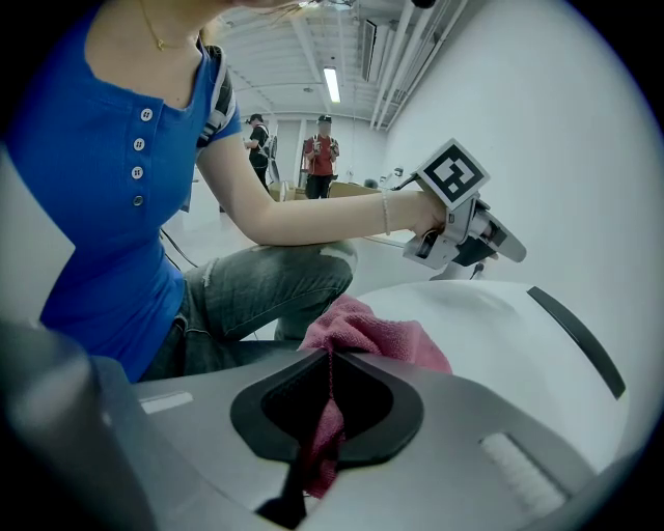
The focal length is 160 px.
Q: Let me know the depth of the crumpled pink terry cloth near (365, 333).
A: 10.0 centimetres
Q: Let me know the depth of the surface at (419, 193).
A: 19.7 centimetres
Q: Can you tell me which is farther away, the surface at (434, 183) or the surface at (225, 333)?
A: the surface at (225, 333)
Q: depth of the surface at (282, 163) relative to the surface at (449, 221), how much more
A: 380.7 centimetres
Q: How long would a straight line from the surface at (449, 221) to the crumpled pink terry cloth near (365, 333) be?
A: 17.7 centimetres
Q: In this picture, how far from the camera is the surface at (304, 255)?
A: 26.3 centimetres
